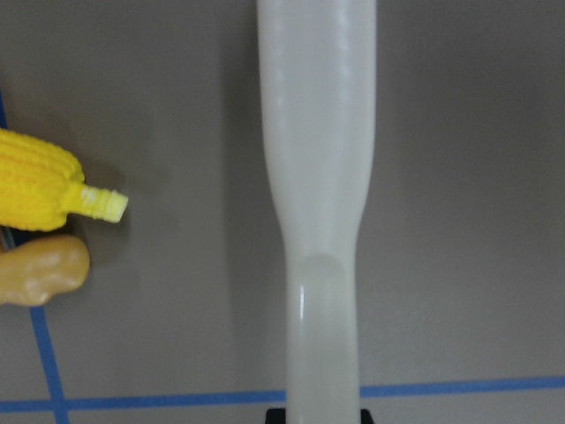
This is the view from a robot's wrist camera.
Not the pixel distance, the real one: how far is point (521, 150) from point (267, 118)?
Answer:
19.5 centimeters.
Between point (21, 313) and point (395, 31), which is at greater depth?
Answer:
Point (21, 313).
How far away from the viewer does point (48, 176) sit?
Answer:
21.6 centimeters.
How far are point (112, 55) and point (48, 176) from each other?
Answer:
7.8 centimeters.
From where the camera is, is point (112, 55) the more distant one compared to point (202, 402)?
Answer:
No.
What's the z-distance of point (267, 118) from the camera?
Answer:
13.3 centimeters.
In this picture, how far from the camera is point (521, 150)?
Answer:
25.3 centimeters.
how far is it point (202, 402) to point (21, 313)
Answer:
14.0 centimeters.
